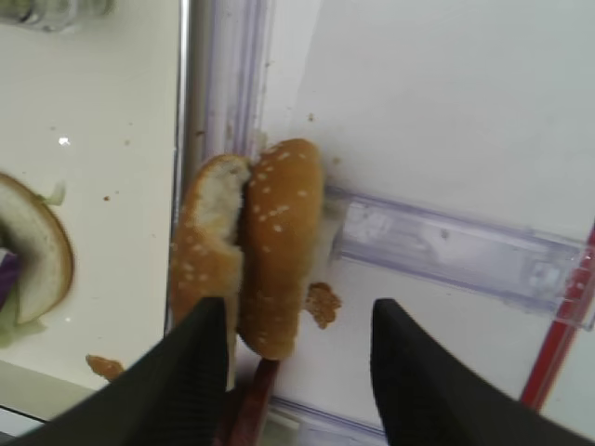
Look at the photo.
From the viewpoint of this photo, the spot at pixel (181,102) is 21.2 centimetres away.
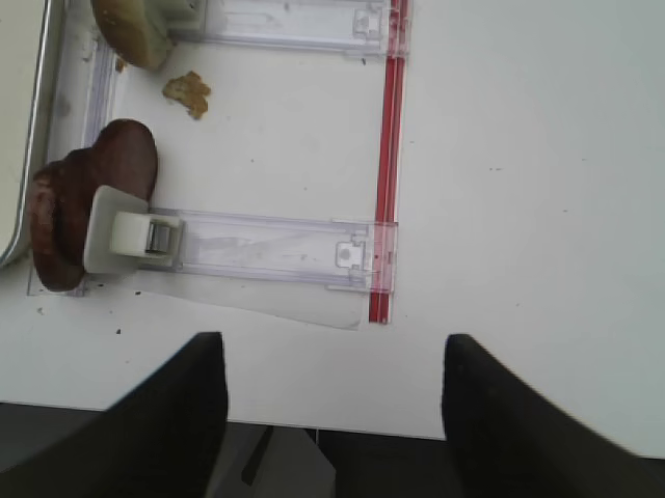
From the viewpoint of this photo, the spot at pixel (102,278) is 27.6 centimetres away.
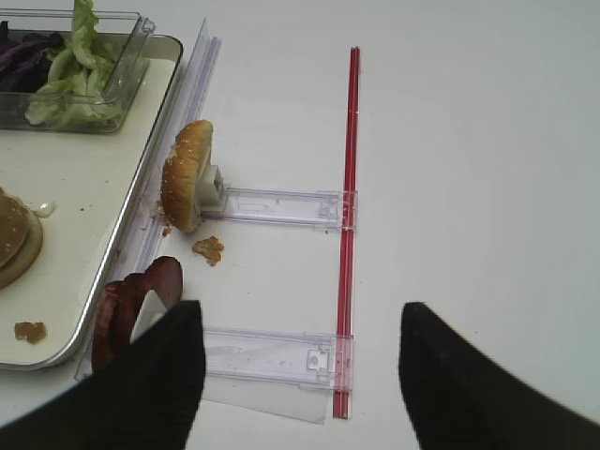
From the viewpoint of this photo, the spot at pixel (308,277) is 36.4 centimetres away.
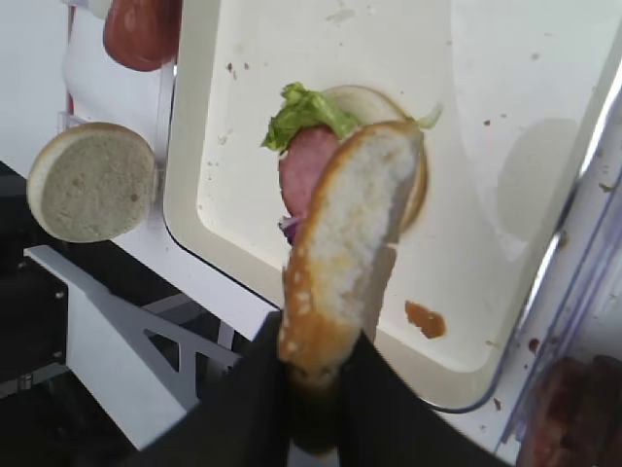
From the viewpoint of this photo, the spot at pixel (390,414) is 7.4 centimetres away.
